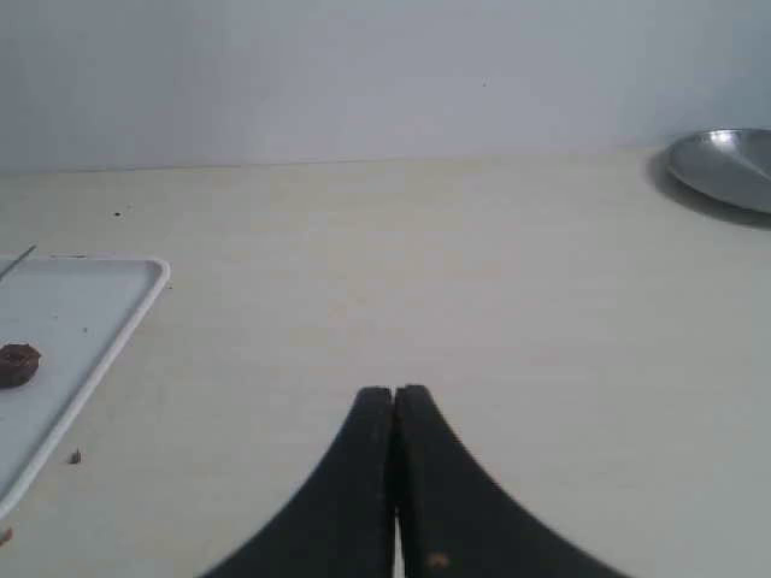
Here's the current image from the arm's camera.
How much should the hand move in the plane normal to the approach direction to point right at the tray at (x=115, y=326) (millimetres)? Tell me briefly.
Shift 197 millimetres to the left and 124 millimetres down.

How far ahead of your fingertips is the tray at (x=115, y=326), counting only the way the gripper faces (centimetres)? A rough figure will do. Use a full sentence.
Counting only the direction the gripper points, the tray at (x=115, y=326) is ahead of the jaw tips by 30 centimetres.

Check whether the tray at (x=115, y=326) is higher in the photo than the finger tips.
Yes.

